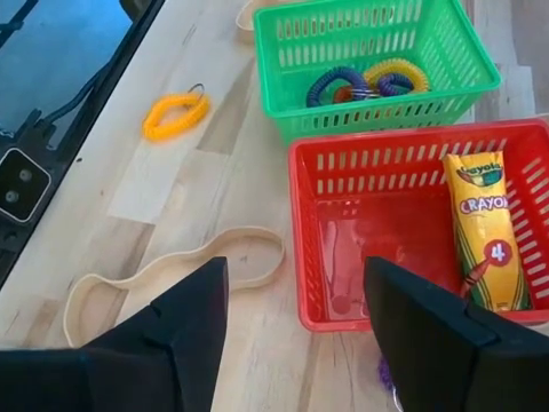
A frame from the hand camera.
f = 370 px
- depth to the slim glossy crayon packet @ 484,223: 21.2 cm
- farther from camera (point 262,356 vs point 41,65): point 41,65
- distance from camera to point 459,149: 23.0 cm
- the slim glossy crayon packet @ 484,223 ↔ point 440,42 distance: 15.8 cm
